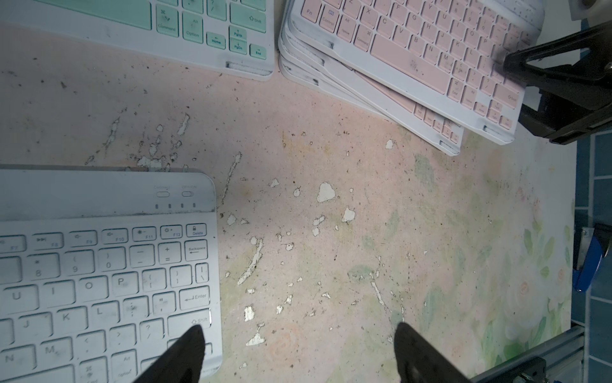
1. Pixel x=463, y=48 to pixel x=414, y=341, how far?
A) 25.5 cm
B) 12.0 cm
A
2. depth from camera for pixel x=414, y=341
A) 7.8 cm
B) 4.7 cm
A
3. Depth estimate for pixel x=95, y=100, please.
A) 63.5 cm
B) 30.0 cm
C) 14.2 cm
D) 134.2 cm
C
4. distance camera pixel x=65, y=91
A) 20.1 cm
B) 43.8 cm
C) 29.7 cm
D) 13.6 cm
D
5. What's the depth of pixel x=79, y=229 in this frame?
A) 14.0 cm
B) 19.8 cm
A
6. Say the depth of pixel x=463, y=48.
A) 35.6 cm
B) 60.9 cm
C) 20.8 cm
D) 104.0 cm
C
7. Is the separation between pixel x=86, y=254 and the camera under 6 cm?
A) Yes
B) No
B
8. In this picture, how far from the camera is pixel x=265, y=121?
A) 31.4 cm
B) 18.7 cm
B
